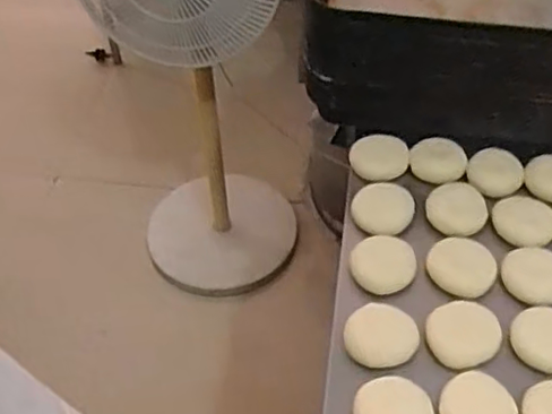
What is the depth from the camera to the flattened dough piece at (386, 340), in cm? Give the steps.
Opposite edges: (343, 336), (420, 336)
True size across the line of sight ~ 7.2 cm
Apparent size = 420 - 343 = 77 px
Focal length ~ 720 px
Distance = focal length * true size / apparent size = 720 * 7.2 / 77 = 67.3 cm
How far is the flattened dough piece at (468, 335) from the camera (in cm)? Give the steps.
Opposite edges: (425, 335), (502, 335)
True size across the line of sight ~ 7.2 cm
Apparent size = 502 - 425 = 77 px
Distance = focal length * true size / apparent size = 720 * 7.2 / 77 = 67.3 cm
